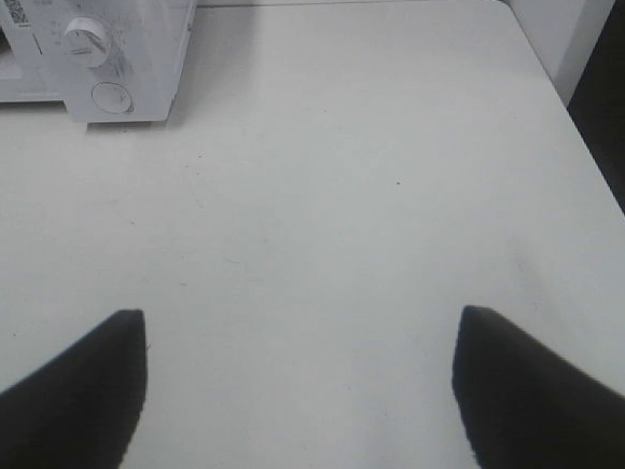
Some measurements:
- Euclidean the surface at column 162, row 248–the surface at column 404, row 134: 255 mm
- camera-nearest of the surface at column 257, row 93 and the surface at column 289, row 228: the surface at column 289, row 228
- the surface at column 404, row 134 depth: 527 mm
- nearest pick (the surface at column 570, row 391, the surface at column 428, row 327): the surface at column 570, row 391
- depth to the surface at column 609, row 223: 459 mm
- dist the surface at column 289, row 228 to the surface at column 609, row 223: 267 mm
